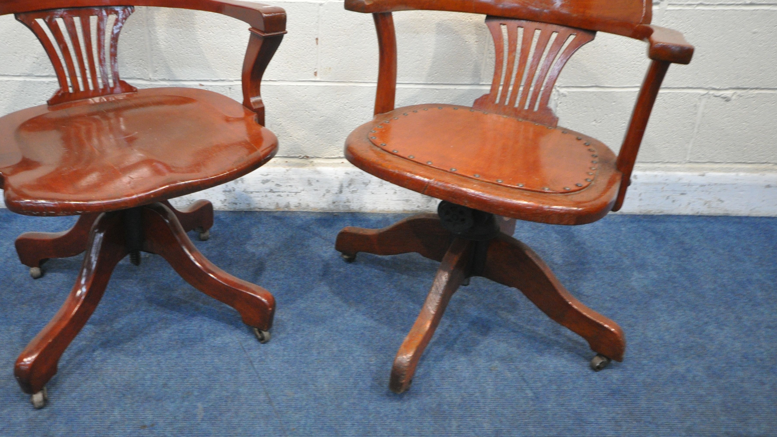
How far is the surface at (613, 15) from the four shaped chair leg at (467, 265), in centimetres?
49.4

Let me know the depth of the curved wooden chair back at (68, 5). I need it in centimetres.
116.2

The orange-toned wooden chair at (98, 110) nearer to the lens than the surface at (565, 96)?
yes

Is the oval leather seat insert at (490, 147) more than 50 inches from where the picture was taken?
no

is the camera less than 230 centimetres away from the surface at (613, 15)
yes

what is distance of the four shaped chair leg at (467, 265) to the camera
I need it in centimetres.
120.5

